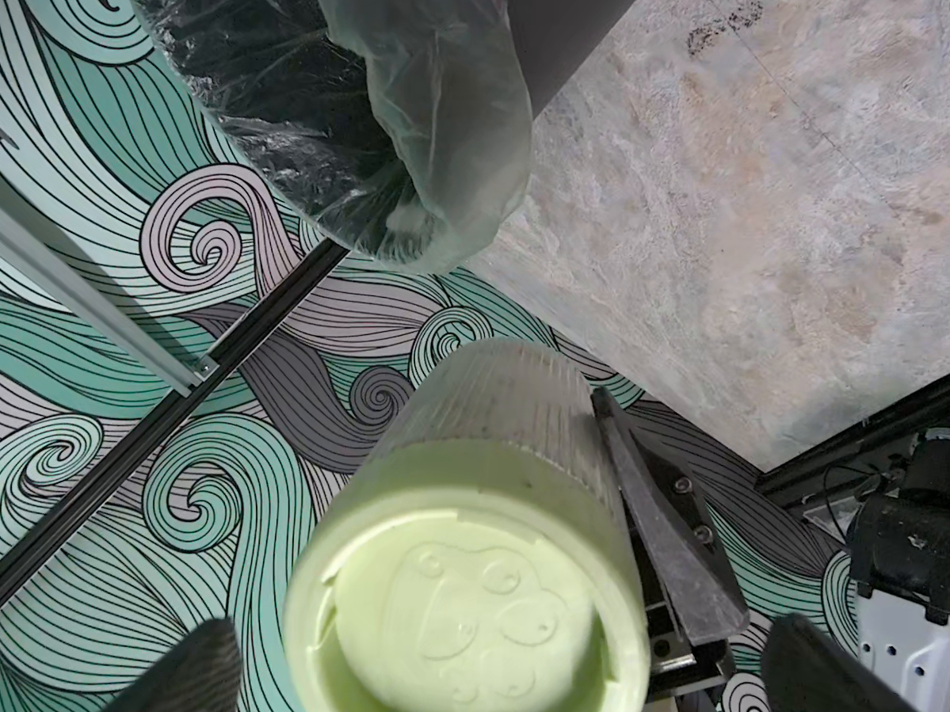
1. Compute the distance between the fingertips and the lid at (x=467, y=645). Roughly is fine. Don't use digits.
three centimetres
